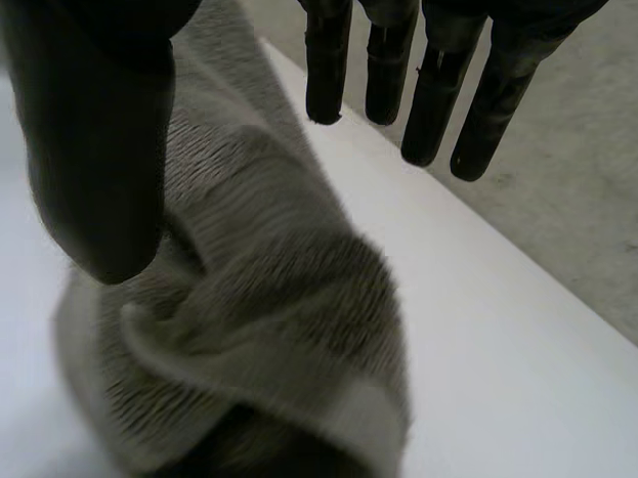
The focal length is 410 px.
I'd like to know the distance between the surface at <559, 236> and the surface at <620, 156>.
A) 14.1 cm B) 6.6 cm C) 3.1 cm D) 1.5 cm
A)
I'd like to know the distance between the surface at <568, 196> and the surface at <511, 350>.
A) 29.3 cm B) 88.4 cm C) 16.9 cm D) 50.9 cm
A)
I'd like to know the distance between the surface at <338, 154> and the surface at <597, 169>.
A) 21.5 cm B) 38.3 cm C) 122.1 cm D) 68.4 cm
B)
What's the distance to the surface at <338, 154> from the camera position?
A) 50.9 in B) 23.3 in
B)
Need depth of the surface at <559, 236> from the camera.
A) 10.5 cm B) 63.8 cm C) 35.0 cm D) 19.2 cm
B)
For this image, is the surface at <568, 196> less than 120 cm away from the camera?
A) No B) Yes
B)
